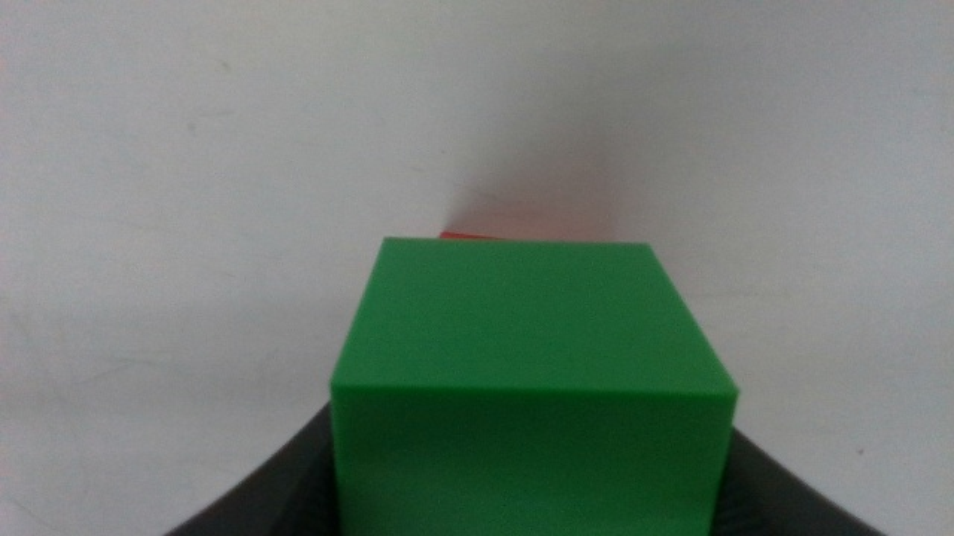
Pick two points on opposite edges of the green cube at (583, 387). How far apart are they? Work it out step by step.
True size ≈ 5.6 cm
Opposite edges: (331, 387), (735, 387)
Size in pixels = 735 − 331 = 404 px
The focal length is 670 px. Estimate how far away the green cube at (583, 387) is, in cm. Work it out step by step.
Depth = focal length × true size / size in pixels = 670 × 5.6 / 404 = 9.3 cm
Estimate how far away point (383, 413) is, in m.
0.09
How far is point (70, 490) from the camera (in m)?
0.23
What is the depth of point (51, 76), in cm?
19.6
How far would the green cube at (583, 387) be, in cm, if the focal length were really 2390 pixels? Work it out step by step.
Depth = focal length × true size / size in pixels = 2390 × 5.6 / 404 = 33.1 cm
